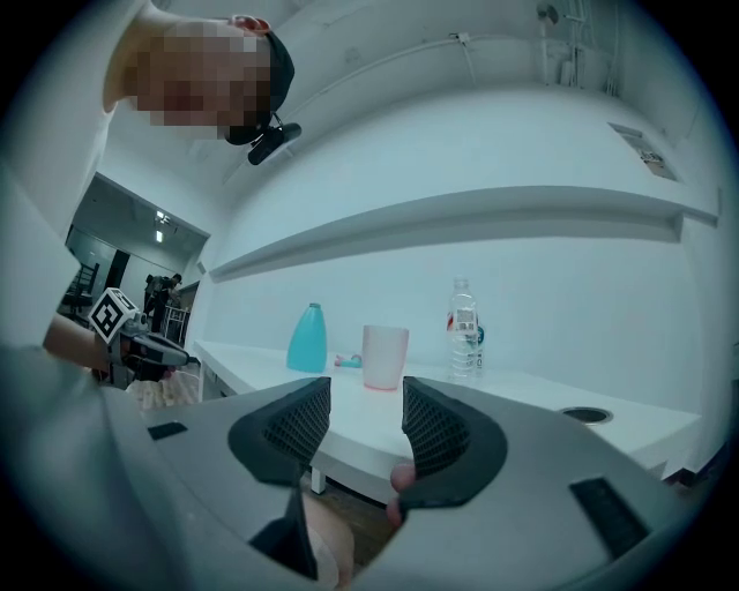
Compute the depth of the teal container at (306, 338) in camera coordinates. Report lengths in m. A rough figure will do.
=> 0.33 metres
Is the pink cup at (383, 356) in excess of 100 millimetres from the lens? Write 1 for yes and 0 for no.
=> 1
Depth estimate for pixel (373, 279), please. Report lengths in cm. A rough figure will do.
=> 93 centimetres
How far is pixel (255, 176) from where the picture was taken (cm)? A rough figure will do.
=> 245 centimetres
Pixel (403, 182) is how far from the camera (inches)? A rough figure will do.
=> 32 inches
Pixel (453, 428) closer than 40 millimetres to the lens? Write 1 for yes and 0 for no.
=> 0
